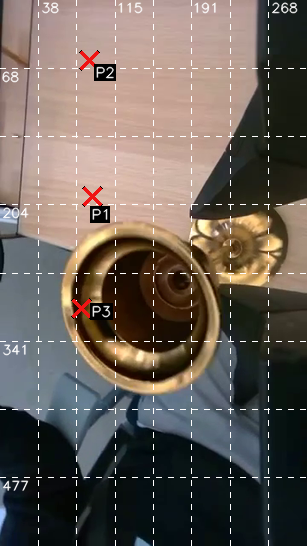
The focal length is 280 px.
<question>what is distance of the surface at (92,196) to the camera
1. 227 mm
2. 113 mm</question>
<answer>1</answer>
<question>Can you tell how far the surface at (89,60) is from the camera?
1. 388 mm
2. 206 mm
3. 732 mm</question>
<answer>2</answer>
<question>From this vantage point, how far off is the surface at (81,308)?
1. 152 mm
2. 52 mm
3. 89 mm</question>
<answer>3</answer>
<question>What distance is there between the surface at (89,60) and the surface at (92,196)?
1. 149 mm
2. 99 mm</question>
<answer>2</answer>
